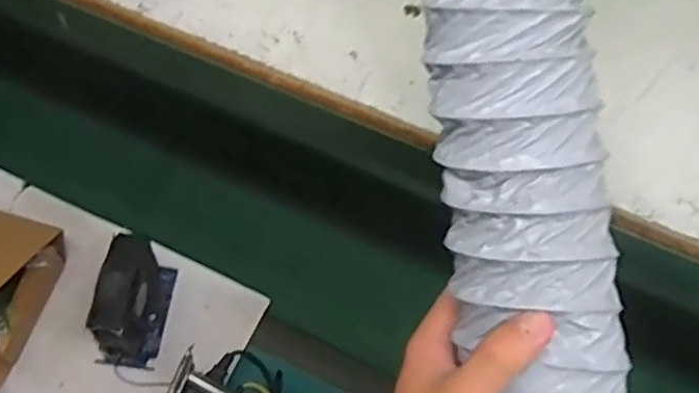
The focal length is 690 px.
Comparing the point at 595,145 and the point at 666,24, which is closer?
the point at 595,145

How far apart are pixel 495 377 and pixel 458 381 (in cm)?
1.8

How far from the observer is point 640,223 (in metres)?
0.446

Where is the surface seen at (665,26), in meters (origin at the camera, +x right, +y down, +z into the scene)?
(0.231, -0.125, 0.532)

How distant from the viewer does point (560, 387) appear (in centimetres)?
33.6

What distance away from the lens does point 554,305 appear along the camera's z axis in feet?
1.095

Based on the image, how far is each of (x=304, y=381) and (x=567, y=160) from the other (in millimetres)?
533

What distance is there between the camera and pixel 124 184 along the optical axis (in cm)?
113.7

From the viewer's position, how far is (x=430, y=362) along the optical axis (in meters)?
0.378

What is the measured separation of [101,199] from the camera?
115.6 centimetres

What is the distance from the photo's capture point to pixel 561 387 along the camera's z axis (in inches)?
13.21

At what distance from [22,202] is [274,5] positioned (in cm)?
61.4

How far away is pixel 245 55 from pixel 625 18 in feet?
0.932

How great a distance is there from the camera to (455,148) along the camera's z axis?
1.140ft

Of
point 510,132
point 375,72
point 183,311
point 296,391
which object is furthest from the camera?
point 183,311

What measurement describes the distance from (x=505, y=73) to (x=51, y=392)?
728 millimetres

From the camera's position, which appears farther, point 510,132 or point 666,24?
point 666,24

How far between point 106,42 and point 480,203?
80.2 centimetres

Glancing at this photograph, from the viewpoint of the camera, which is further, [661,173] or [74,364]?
[74,364]

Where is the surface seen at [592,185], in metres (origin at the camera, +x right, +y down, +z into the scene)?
(0.114, -0.005, 0.340)

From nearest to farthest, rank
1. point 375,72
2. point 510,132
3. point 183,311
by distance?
point 510,132 → point 375,72 → point 183,311

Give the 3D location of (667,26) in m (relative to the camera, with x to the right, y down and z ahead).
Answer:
(0.232, -0.125, 0.532)

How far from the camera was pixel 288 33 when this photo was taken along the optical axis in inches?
19.66
